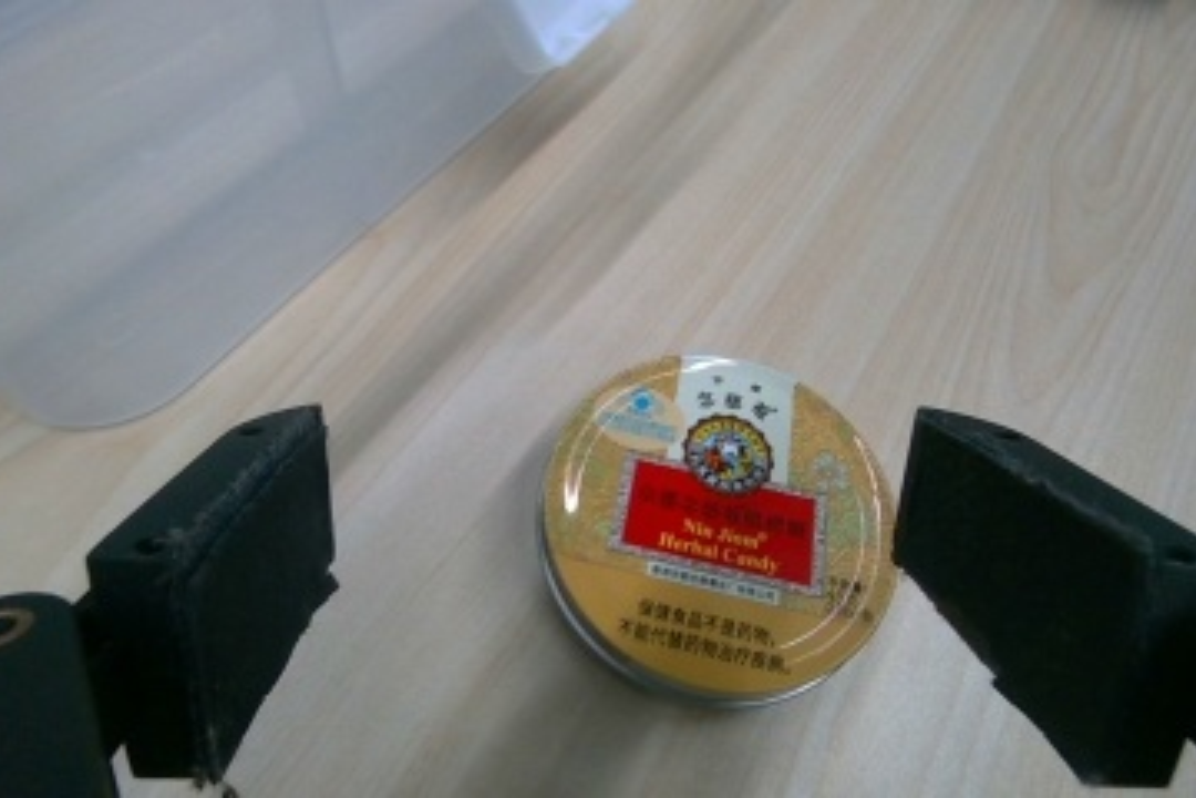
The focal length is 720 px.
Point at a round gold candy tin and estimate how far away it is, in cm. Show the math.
Location: (719, 503)
Endpoints: (717, 360), (717, 703)
Apparent span = 703 − 360 = 343 px
Physical span ≈ 6.9 cm
Depth = focal length × physical span / apparent span = 720 × 6.9 / 343 = 14.5 cm
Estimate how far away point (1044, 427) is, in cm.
18.2
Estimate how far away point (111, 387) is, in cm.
17.4
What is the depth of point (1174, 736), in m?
0.064
